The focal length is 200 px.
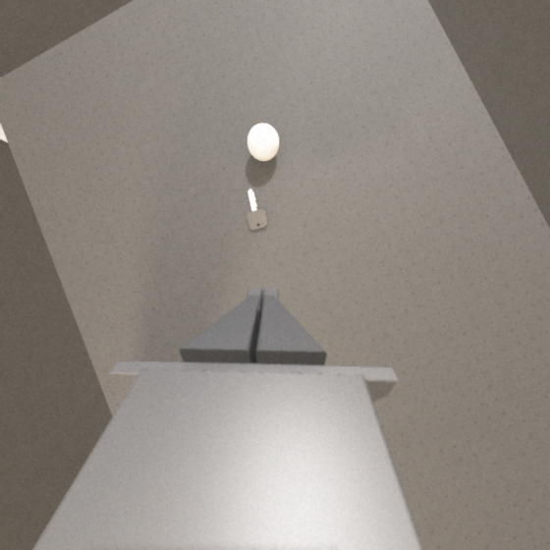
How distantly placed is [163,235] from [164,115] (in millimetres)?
177

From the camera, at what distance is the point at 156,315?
29.4 cm

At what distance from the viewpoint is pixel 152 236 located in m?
0.297

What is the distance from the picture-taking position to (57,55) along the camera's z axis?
317 mm

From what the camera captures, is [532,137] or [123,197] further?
[532,137]

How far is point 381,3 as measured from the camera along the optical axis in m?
0.276

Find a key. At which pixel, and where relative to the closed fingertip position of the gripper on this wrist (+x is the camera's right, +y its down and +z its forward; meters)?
(255,214), offset (-0.019, -0.099, 0.147)

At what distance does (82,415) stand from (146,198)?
1652mm

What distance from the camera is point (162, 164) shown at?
0.298m

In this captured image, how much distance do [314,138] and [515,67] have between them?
1684mm

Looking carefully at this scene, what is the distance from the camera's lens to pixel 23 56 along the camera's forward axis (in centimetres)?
131.2

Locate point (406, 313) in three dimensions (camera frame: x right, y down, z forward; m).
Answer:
(0.171, 0.051, 0.265)

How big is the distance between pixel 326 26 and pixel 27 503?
2541 millimetres

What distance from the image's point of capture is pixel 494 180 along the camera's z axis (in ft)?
0.849

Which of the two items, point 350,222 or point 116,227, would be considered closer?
point 350,222

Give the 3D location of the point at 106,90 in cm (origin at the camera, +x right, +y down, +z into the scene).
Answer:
(-25.6, -27.9, 30.8)

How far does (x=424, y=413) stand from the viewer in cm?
26.0

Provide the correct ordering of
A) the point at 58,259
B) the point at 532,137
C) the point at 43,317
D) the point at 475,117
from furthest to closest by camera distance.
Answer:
the point at 43,317 → the point at 532,137 → the point at 58,259 → the point at 475,117

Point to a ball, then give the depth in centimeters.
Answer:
(263, 141), 24.7 centimeters
